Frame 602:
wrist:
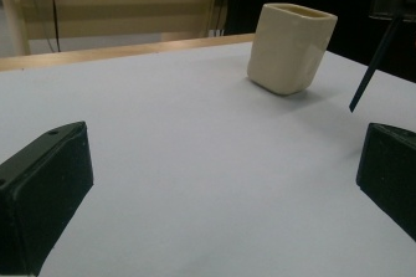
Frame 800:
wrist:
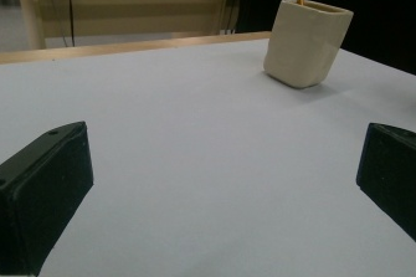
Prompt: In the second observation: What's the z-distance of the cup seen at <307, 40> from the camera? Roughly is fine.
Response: 35 cm.

